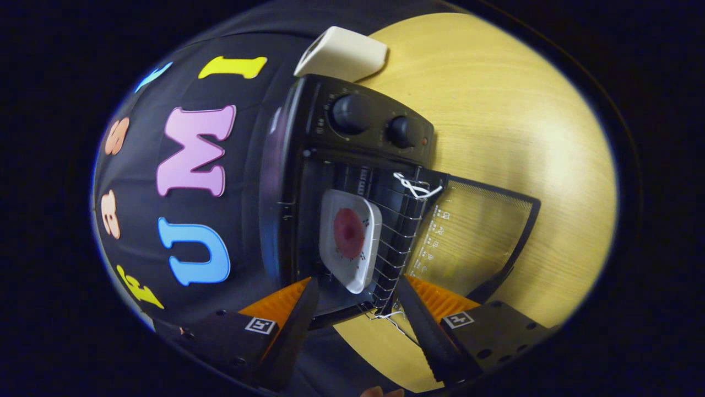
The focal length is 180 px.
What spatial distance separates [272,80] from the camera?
18.49 inches

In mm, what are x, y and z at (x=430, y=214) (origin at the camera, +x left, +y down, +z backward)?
(-105, 15, -248)

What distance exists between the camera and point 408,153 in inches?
7.18

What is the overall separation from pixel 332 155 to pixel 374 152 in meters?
0.041

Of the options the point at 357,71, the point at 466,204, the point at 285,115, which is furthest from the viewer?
the point at 357,71

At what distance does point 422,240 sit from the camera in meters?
0.263

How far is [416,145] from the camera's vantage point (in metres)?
0.169

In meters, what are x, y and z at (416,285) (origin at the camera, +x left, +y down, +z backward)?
(-0.046, 0.071, -0.123)

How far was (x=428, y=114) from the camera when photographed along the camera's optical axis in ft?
0.745

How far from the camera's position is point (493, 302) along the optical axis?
0.066m

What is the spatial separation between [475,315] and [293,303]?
0.112 meters

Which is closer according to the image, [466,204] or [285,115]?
[285,115]

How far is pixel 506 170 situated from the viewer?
0.513 feet

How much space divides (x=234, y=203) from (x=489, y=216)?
72.2 cm

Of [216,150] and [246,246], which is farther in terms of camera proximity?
[246,246]

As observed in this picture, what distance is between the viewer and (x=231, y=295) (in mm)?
592

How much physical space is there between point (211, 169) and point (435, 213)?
0.685 meters
